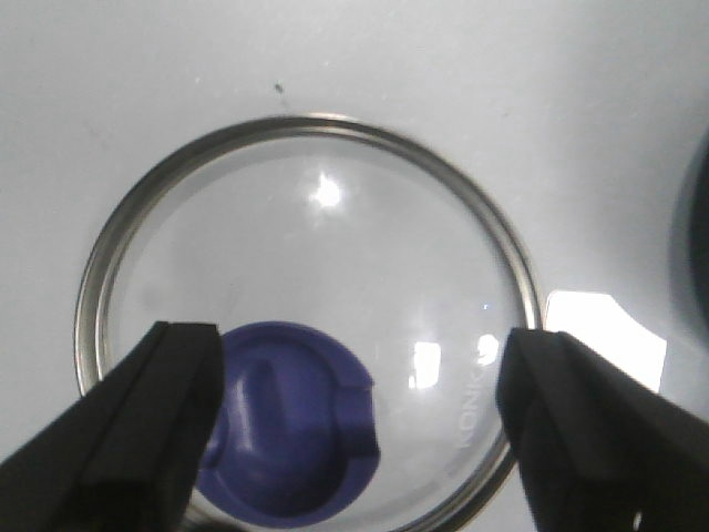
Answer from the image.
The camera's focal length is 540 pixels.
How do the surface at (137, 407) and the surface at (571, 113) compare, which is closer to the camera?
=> surface at (137, 407)
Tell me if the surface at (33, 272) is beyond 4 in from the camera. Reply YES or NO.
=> YES
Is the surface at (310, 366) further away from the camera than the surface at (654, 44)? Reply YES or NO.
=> NO
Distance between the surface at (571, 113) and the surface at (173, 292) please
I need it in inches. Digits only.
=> 6
